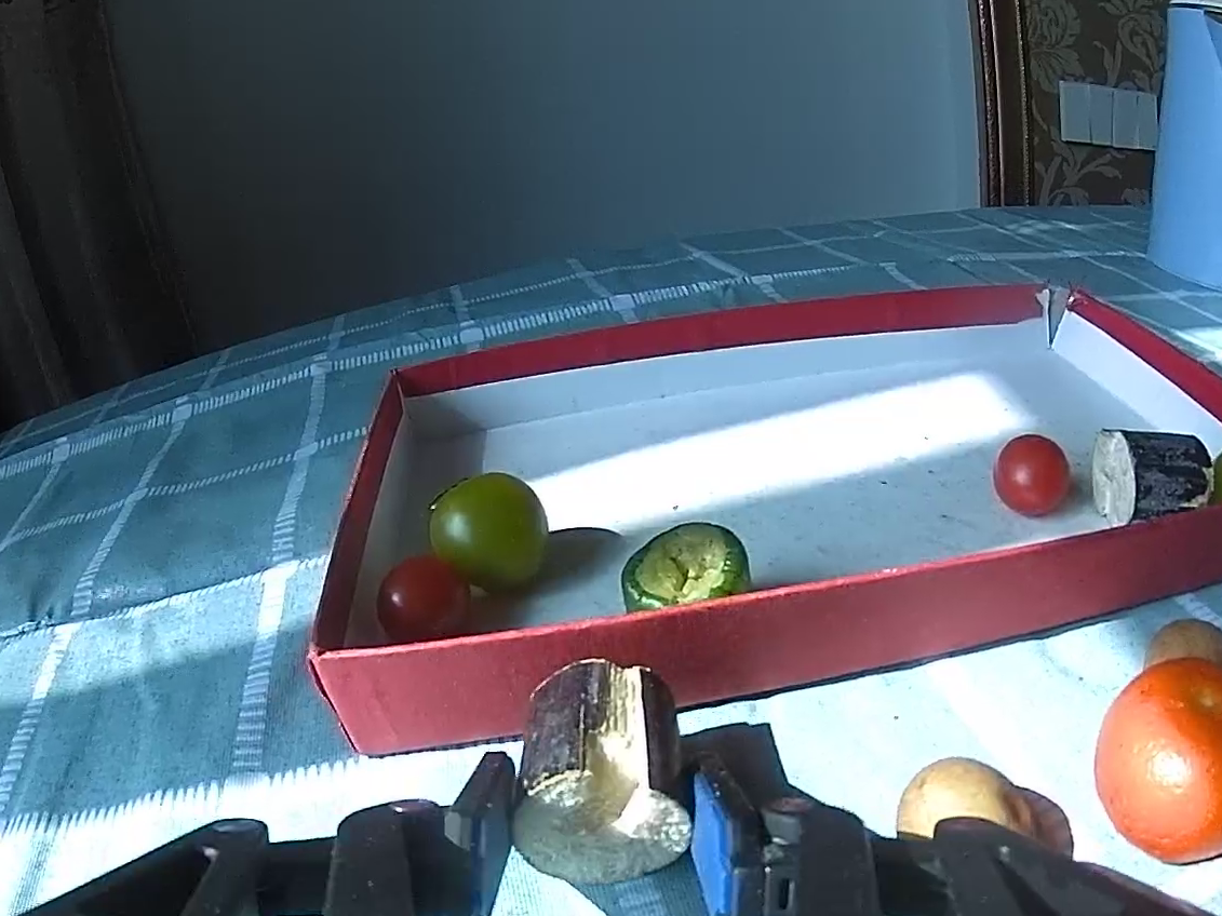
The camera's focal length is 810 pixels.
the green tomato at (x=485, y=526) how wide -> 3.4 centimetres.
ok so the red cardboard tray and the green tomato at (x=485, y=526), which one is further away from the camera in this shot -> The red cardboard tray.
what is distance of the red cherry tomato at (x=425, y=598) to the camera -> 21.0 centimetres.
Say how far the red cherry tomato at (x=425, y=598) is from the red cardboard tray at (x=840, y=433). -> 17.4 centimetres.
